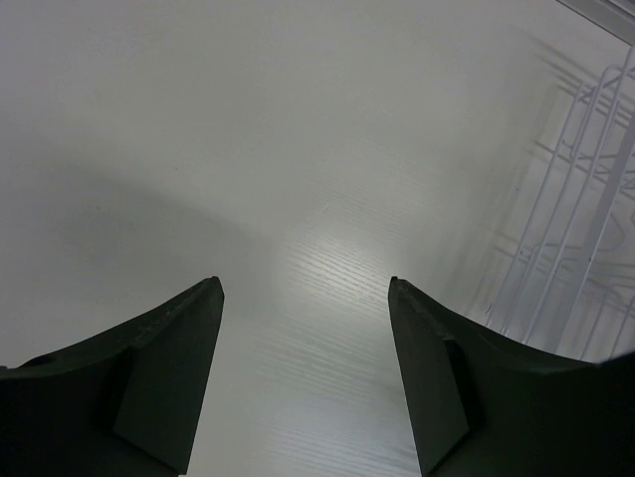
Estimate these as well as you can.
Query: Report the point-to-point distance between the rack seen at [587, 198] and pixel [103, 300].
Result: 44.6 centimetres.
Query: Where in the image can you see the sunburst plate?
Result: I'd need a view that shows the sunburst plate, and this one doesn't.
Query: Are the camera and pixel [126, 293] separated by more than 12 centimetres? Answer yes or no.
Result: Yes.
Query: What depth would a depth sensor at the camera report for pixel [329, 246]?
Result: 32.8 centimetres.
